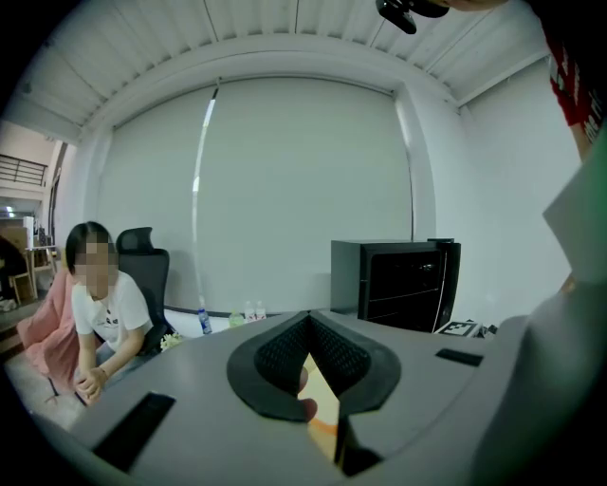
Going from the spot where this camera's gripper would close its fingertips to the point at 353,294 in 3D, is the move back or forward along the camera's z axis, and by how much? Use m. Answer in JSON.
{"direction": "forward", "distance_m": 0.334}

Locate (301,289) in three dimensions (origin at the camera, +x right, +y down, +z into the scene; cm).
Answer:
(-2.7, 34.3, 100.5)

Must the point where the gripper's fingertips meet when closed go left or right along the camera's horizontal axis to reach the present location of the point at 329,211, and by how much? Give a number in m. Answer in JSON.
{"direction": "right", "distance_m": 0.168}

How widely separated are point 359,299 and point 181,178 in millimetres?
1411

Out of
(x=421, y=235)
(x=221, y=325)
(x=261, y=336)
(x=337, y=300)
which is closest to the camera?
(x=261, y=336)

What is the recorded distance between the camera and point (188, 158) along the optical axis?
2.858 feet

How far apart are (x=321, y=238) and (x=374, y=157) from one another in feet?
2.656

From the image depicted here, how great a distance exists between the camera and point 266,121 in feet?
2.994

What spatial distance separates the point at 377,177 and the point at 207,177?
1.314 m

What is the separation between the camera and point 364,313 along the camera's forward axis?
1.321ft

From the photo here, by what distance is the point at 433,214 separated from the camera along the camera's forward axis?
0.878 metres

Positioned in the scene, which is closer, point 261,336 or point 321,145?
point 261,336

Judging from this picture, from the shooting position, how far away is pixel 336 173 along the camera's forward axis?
38.86 inches

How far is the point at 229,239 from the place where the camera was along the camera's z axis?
3.090ft

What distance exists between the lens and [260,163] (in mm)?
932

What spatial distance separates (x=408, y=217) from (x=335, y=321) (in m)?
1.336

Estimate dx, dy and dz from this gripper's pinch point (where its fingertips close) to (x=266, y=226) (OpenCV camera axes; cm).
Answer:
(-26.7, -15.8, 85.1)

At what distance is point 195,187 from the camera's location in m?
0.896

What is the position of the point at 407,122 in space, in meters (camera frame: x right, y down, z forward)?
(0.979, -1.137, 0.955)

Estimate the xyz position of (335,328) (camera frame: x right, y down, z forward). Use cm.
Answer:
(1.9, 5.3, 7.9)

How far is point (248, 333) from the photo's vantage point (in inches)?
2.83

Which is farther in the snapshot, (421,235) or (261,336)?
(421,235)

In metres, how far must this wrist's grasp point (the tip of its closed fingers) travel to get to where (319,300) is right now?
0.997

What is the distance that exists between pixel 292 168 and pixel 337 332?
105.7 centimetres

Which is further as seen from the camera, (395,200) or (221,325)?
(395,200)

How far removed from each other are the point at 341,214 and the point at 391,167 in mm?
635

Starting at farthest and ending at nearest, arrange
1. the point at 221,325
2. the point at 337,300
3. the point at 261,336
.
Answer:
the point at 221,325
the point at 337,300
the point at 261,336
